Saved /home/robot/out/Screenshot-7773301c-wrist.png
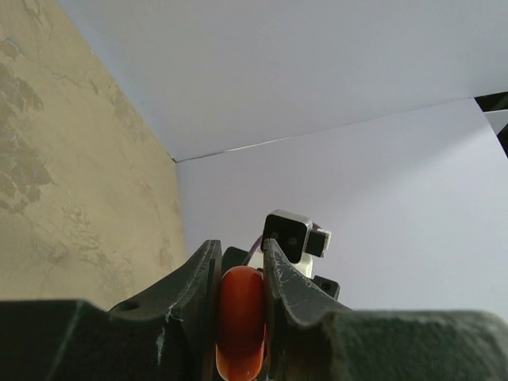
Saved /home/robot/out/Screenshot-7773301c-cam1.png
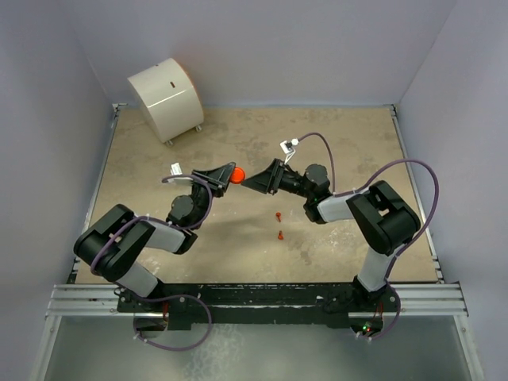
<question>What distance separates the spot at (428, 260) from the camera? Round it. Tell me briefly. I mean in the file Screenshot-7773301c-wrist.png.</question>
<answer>I'd say 76 centimetres.</answer>
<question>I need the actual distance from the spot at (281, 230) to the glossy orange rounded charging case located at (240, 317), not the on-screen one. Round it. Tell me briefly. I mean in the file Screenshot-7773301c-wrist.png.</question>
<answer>I'd say 17 centimetres.</answer>
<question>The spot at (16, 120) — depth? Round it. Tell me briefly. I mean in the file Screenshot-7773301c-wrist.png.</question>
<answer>The spot at (16, 120) sits about 30 centimetres away.</answer>
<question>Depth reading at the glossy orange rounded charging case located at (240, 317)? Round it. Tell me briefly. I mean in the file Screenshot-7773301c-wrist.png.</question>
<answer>Its depth is about 13 centimetres.</answer>
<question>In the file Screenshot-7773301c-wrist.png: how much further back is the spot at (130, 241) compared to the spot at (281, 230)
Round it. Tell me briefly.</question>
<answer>The spot at (130, 241) is farther by 20 centimetres.</answer>
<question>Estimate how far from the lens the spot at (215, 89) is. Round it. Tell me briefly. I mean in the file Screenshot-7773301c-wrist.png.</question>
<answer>Roughly 68 centimetres from the viewpoint.</answer>
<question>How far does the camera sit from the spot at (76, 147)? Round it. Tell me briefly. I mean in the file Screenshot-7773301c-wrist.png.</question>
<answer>The depth is 39 centimetres.</answer>
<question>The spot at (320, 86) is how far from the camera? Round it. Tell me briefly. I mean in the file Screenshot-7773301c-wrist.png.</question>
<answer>Roughly 74 centimetres.</answer>
